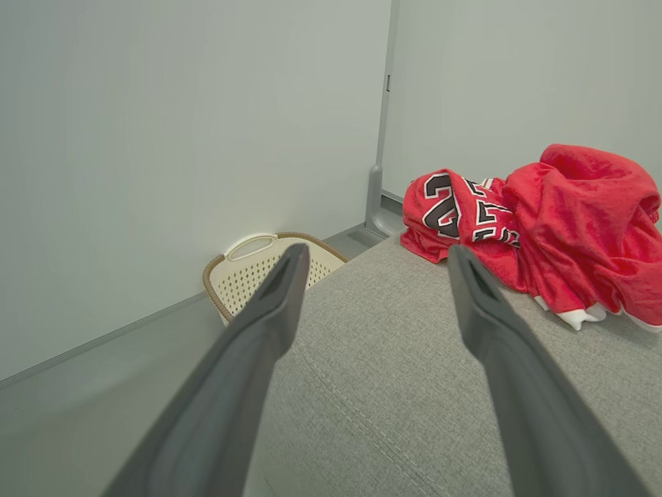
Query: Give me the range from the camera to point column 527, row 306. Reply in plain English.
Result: The distance from the camera to point column 527, row 306 is 27.9 cm.
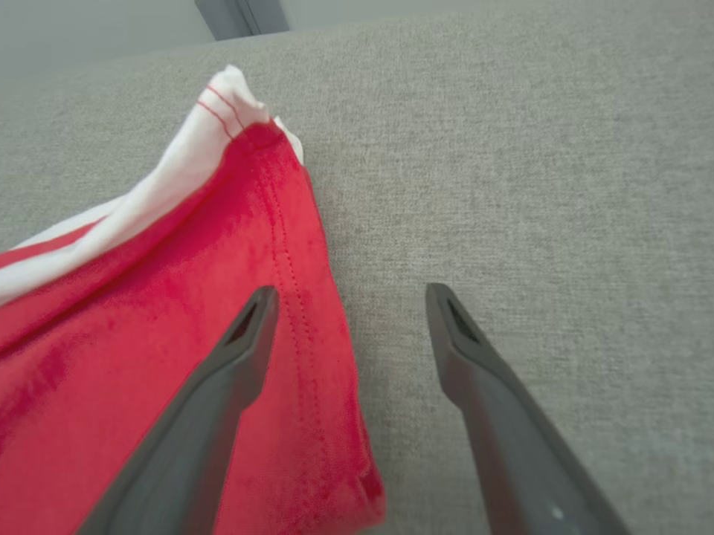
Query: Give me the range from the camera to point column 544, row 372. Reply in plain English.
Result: The distance from the camera to point column 544, row 372 is 11.4 cm.
